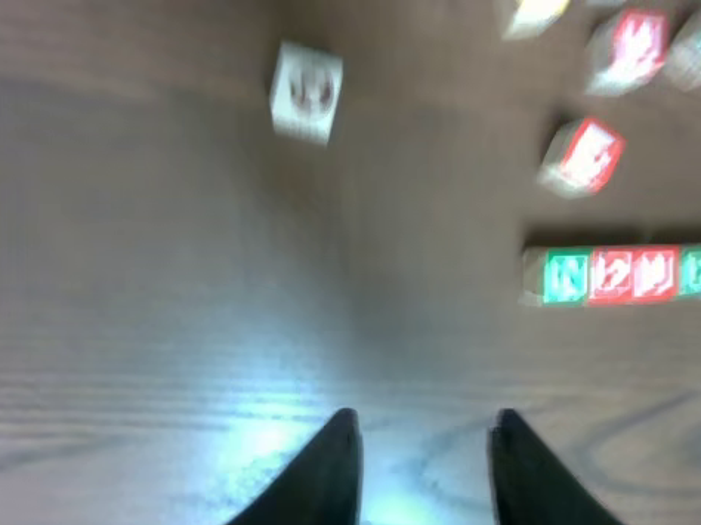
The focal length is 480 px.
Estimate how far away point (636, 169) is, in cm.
32.1
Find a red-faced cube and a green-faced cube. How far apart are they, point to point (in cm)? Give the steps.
Red-faced cube: at (611, 268), depth ≈ 28.5 cm
Green-faced cube: at (568, 261), depth ≈ 27.8 cm
Gap across the image ≈ 2.8 cm
Depth gap = 28.5 - 27.8 = 0.7 cm
Total distance = √(gap across the image² + depth gap²) = √(2.8² + 0.7²) = 2.9 cm
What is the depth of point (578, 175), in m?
0.28
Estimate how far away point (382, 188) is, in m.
0.28
